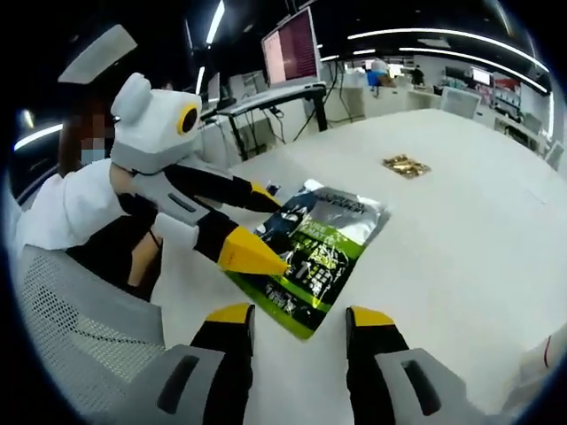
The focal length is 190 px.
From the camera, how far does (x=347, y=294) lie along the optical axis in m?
0.130

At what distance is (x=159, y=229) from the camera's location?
9.3 cm

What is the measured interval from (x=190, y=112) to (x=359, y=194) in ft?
0.658

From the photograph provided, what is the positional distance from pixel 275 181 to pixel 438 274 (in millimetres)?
250

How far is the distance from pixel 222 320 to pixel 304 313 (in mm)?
62

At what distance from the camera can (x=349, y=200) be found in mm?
209

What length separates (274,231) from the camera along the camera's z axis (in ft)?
0.646

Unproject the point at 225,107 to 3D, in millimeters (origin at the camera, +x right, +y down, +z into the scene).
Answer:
(-244, -395, 537)

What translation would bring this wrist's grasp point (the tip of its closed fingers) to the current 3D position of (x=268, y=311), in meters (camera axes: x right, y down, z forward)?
(-0.032, 0.016, 0.005)

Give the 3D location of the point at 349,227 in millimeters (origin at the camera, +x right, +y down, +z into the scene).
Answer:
(54, 8, 179)

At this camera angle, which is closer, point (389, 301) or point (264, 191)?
point (389, 301)

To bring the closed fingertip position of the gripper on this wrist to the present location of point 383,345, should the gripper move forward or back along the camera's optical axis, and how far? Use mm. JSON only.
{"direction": "back", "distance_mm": 71}

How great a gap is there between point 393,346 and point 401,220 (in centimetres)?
14.5

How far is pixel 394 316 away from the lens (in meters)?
0.106

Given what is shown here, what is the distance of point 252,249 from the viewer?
11.3 centimetres

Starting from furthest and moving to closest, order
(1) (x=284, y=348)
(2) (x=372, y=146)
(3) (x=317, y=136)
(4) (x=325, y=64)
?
1. (4) (x=325, y=64)
2. (3) (x=317, y=136)
3. (2) (x=372, y=146)
4. (1) (x=284, y=348)

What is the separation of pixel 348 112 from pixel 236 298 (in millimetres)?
3614

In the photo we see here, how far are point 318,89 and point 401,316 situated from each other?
50.0 cm

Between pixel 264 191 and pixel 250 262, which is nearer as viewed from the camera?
pixel 250 262

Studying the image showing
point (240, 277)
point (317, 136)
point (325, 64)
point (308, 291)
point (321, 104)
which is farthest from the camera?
point (325, 64)

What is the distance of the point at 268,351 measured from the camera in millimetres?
108

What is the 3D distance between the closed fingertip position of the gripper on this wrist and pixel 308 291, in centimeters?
1.0

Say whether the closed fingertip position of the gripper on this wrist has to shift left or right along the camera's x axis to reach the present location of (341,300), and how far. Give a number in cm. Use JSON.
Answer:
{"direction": "right", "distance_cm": 2.3}

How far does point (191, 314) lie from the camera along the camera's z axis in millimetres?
139

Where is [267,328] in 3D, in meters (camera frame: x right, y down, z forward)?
(-0.020, 0.081, 0.122)

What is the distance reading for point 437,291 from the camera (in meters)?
0.107

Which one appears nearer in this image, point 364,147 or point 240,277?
point 240,277
